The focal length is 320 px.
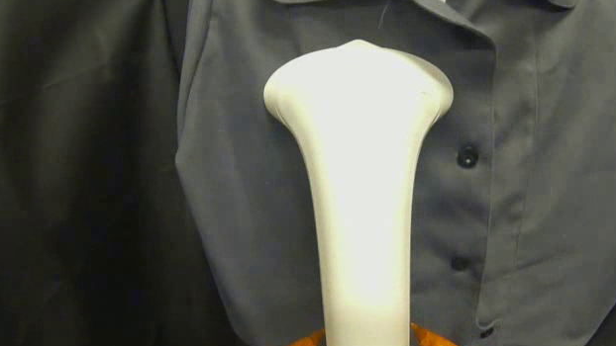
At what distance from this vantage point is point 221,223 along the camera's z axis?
0.254 meters

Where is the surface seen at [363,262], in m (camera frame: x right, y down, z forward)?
(0.019, 0.037, 0.111)

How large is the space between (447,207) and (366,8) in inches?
7.09

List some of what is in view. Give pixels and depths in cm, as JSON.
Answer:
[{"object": "buttons", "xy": [465, 155], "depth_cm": 21.9}, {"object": "shirt", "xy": [548, 157], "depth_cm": 20.6}, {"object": "garment steamer", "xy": [360, 226], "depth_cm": 11.5}]

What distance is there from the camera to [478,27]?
192 mm

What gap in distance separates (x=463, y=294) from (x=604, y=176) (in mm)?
183

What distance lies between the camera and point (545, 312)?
0.242 metres

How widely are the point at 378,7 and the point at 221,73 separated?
4.83 inches

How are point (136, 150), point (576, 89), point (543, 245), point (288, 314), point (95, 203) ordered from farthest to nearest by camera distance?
point (136, 150) > point (95, 203) > point (288, 314) > point (543, 245) > point (576, 89)

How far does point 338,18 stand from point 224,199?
0.173 metres

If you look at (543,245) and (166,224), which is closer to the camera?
(543,245)

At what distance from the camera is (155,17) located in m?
0.835

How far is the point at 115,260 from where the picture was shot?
2.475 ft

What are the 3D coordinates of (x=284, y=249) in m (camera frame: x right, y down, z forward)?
(-0.020, 0.071, 0.257)

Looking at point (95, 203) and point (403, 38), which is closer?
point (403, 38)

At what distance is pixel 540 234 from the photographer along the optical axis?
0.224 m

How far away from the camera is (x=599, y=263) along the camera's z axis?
0.696 ft

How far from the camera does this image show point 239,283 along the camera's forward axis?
272 millimetres
